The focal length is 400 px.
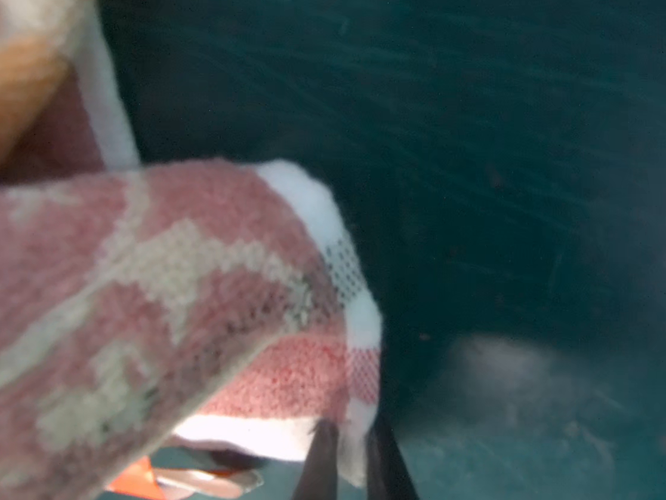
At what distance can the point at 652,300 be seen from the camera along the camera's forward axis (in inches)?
2.68

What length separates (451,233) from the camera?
7.0 centimetres

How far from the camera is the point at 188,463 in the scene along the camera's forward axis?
11.7 cm

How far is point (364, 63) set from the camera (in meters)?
0.059

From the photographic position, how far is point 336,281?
0.241 ft

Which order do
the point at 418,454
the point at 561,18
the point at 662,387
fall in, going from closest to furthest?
the point at 561,18
the point at 662,387
the point at 418,454

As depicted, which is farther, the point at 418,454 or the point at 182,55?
the point at 418,454

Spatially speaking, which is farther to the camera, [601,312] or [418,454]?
[418,454]

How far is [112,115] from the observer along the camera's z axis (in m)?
0.068

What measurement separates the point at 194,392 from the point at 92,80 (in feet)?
0.167

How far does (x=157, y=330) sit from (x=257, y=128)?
34 millimetres

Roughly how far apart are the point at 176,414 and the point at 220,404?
0.084 feet

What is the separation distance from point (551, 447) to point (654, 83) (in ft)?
0.234

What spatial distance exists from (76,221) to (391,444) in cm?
6.9

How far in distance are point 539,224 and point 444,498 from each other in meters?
0.074

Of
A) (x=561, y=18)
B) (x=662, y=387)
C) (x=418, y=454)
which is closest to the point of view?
(x=561, y=18)

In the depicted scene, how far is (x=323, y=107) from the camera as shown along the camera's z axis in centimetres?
6.3

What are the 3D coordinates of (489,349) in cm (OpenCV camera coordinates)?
(3.1, 1.8, 8.0)

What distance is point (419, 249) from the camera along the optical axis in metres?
0.072

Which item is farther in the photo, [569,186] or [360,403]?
[360,403]

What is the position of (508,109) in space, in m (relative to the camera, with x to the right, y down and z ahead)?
(0.026, -0.020, 0.058)

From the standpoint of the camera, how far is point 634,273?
0.066 m

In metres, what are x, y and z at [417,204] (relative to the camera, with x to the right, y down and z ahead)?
(0.015, -0.008, 0.068)
